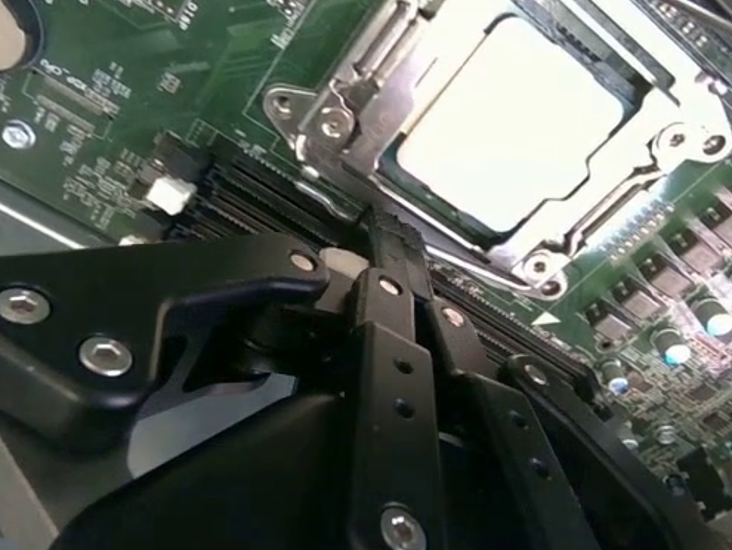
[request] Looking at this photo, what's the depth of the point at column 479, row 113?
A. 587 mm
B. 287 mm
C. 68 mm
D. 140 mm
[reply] D
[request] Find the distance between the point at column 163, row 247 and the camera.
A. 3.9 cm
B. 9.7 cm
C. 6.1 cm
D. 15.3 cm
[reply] B
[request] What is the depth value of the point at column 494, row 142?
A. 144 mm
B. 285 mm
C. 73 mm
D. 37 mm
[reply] A
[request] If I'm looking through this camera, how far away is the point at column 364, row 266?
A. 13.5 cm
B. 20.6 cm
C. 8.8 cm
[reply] A
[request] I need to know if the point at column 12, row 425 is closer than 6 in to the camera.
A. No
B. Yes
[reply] B
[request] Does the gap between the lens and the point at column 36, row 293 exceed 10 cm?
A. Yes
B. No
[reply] B
